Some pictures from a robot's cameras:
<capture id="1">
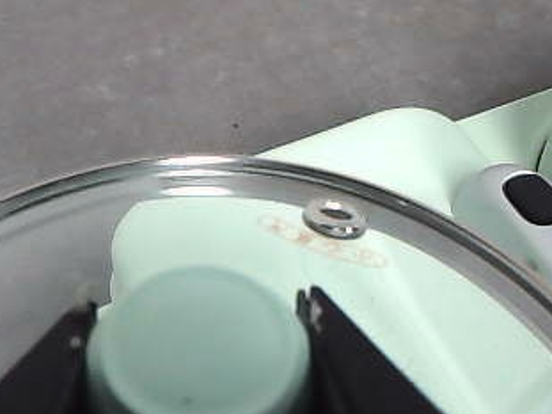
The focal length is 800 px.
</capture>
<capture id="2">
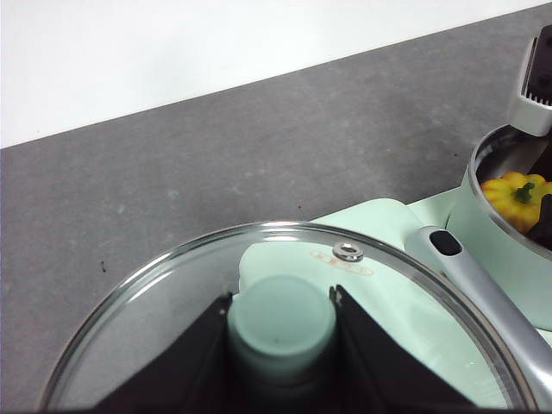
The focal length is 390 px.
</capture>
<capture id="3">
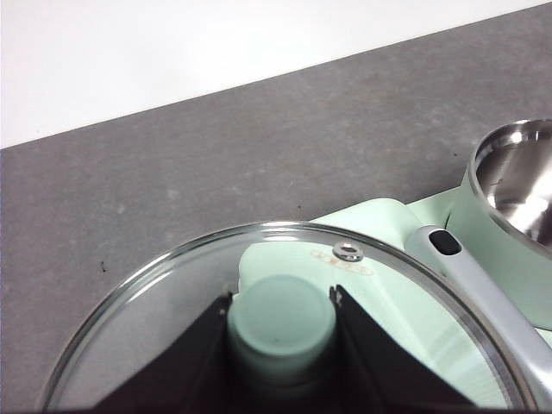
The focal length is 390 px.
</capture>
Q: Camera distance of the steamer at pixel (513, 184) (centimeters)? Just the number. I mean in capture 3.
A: 34.8
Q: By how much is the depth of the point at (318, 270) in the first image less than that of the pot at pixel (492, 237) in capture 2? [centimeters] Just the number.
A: 10.9
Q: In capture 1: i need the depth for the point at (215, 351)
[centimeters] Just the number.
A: 10.5
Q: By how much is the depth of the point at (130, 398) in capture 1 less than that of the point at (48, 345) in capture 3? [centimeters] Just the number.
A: 27.9
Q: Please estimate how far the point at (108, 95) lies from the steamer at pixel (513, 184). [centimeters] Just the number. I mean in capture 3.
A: 54.0
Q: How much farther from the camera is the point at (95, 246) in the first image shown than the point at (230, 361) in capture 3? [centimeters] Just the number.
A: 7.4
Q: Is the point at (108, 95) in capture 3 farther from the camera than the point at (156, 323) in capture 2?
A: yes
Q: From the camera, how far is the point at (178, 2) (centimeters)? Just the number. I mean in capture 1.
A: 53.8
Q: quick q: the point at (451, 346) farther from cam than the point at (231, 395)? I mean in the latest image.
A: yes
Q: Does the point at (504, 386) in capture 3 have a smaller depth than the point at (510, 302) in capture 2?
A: yes
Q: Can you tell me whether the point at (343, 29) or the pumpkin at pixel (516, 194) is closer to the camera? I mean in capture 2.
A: pumpkin at pixel (516, 194)
